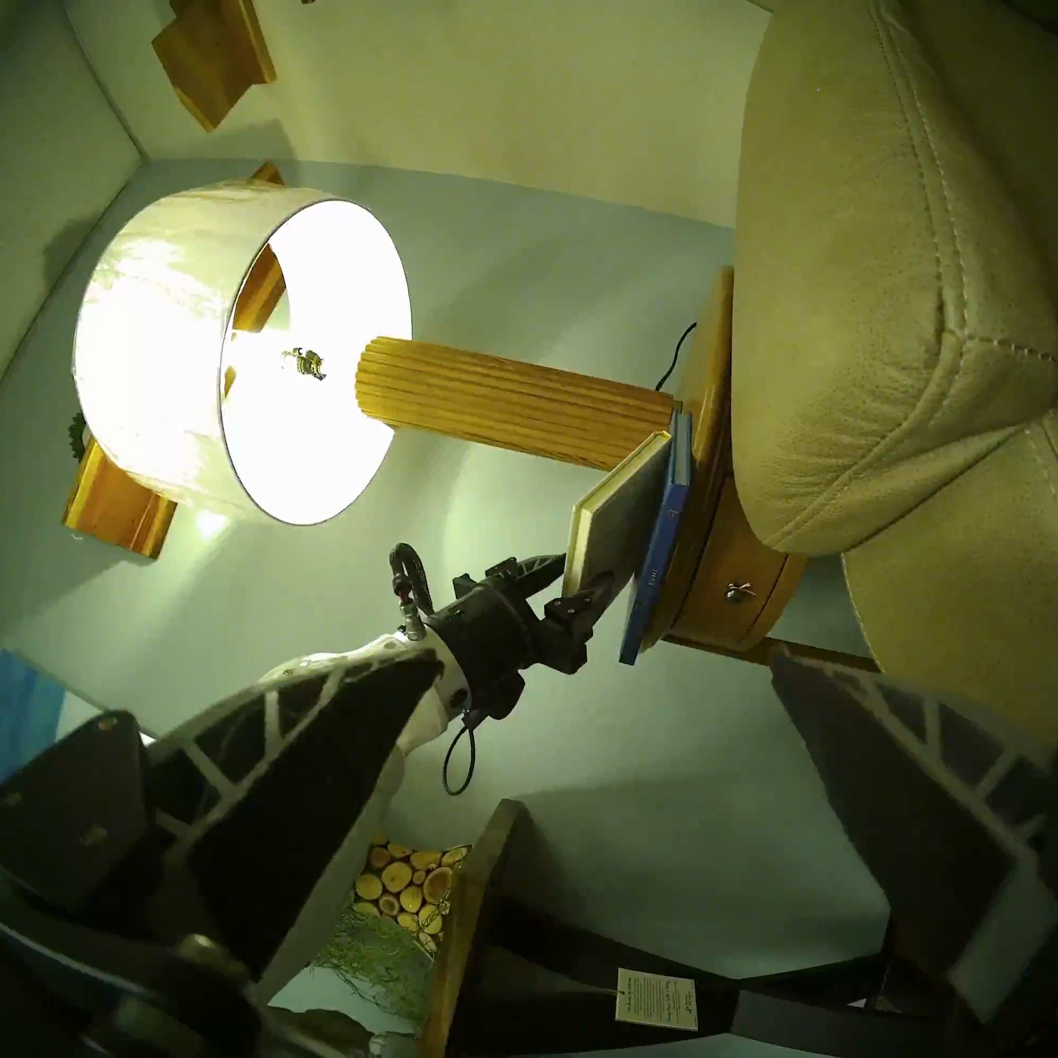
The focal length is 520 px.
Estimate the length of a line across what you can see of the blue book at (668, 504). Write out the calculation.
True size ≈ 24.0 cm
Edge pixels: (631, 664), (689, 414)
Size in pixels = √((689 − 631)² + (664 − 414)²) = 257 px
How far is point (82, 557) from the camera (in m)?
0.956
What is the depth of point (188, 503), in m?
0.645
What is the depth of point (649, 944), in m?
0.799
